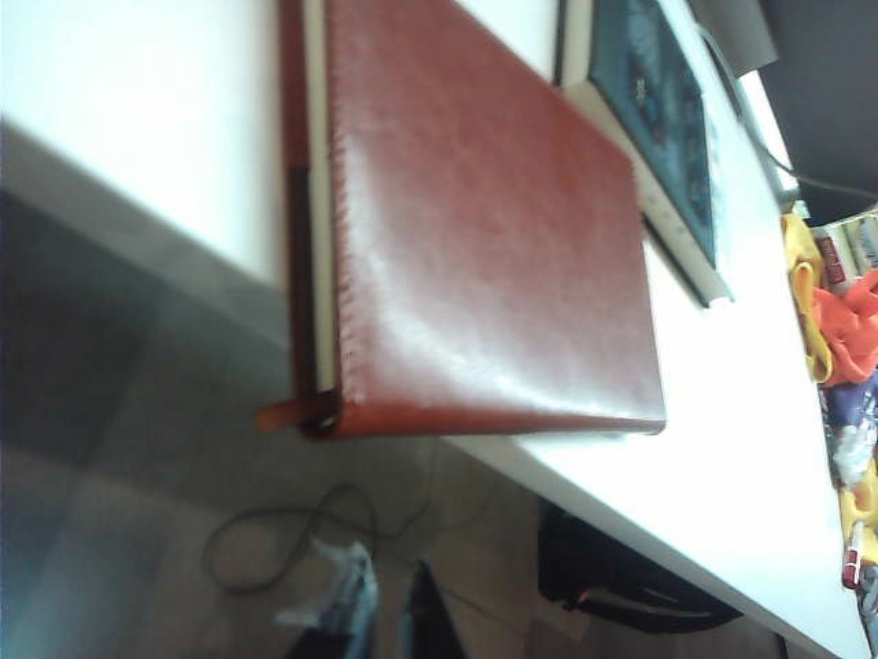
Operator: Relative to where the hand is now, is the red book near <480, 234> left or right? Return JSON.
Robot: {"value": "right"}
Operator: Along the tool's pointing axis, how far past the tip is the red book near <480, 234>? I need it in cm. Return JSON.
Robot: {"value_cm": 12.6}
